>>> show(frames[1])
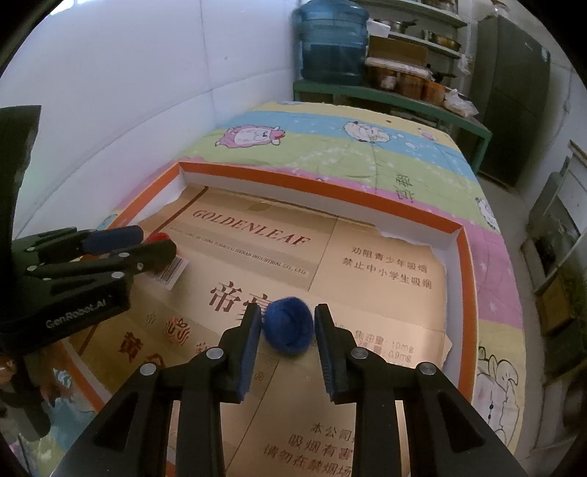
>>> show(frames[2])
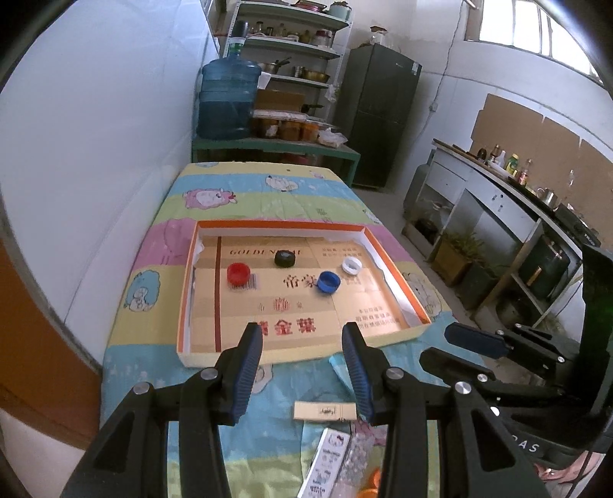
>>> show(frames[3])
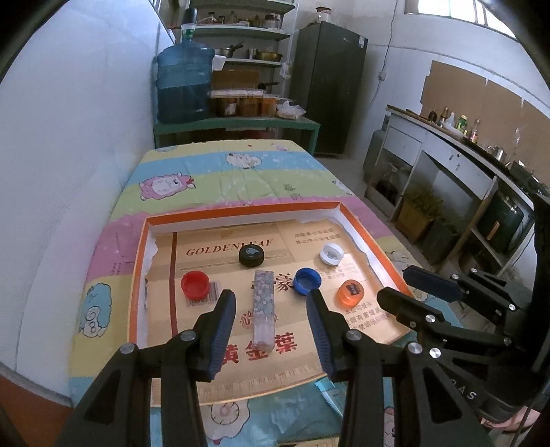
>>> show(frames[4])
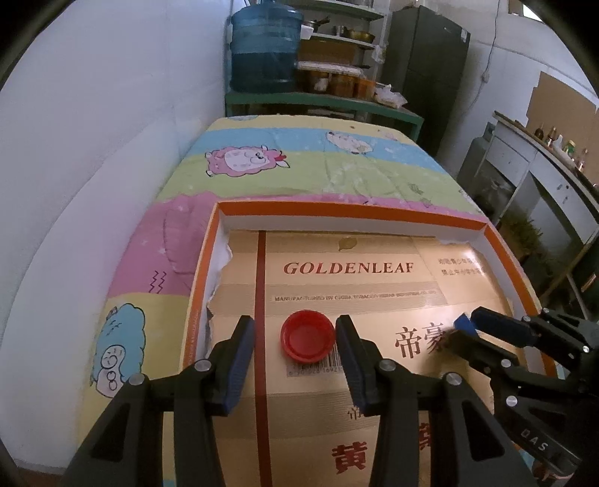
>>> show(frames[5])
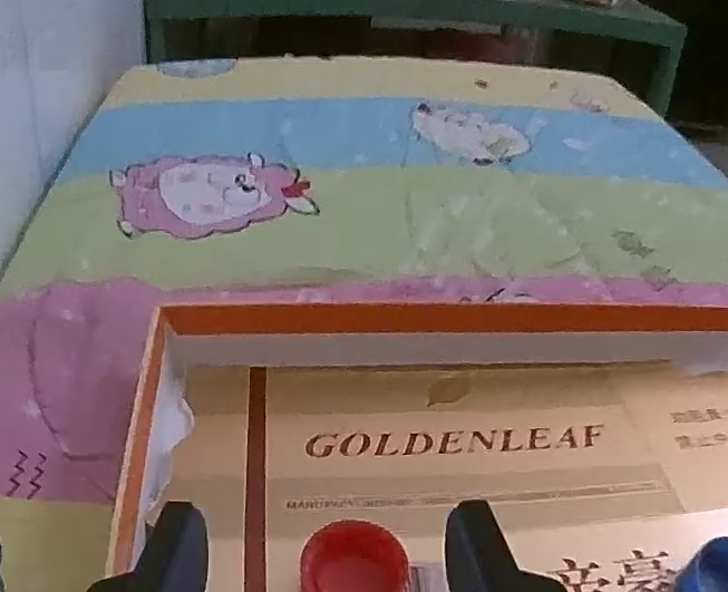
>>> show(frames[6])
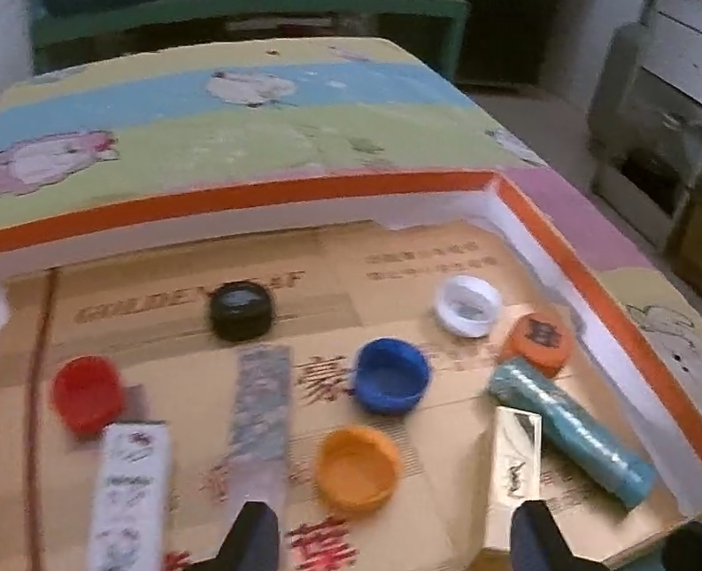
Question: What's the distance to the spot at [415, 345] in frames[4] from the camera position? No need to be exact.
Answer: Approximately 135 millimeters

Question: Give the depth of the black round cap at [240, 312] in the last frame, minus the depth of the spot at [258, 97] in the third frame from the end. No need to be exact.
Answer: -439 millimeters

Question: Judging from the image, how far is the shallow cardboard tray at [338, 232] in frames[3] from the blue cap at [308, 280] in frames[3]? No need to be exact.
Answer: Approximately 117 millimeters

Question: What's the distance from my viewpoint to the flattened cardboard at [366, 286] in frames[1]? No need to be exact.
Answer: Approximately 151 millimeters

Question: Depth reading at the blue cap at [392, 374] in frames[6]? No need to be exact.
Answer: Approximately 216 millimeters

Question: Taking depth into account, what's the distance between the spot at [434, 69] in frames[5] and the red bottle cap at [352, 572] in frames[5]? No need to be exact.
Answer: Approximately 523 millimeters

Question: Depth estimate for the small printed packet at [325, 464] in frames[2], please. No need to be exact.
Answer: Approximately 149 millimeters

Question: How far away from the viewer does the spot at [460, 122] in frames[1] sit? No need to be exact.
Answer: Approximately 554 millimeters

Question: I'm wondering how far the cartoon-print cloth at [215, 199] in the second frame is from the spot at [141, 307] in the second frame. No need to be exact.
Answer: Approximately 301 millimeters

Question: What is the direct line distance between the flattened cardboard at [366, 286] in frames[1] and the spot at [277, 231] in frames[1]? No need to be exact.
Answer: Approximately 84 millimeters

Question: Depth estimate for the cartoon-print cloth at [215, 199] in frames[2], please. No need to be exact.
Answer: Approximately 467 millimeters

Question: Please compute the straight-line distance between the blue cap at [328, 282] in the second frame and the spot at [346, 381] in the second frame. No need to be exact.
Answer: Approximately 140 millimeters

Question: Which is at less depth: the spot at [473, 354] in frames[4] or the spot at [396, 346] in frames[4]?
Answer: The spot at [473, 354] in frames[4]

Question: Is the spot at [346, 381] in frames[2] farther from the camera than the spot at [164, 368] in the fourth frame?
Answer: Yes

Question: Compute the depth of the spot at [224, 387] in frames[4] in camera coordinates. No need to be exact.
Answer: Approximately 69 millimeters

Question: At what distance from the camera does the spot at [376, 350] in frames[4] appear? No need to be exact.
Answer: Approximately 88 millimeters

